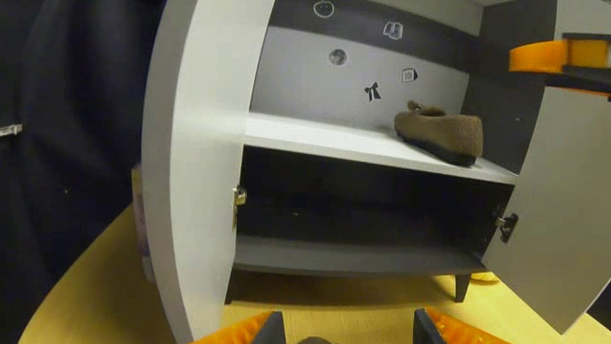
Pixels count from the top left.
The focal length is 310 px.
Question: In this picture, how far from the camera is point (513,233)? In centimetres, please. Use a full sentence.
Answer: Along the camera's viewing axis, point (513,233) is 41.3 cm out.

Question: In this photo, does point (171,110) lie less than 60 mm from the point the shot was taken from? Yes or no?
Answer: no

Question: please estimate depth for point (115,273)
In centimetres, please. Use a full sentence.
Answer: Looking through the camera, point (115,273) is about 43.5 cm away.

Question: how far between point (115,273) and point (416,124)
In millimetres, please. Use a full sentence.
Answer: Point (115,273) and point (416,124) are 617 mm apart.

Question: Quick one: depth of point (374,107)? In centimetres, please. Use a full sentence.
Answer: In camera coordinates, point (374,107) has a depth of 63.1 cm.

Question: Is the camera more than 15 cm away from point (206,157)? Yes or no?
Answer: yes

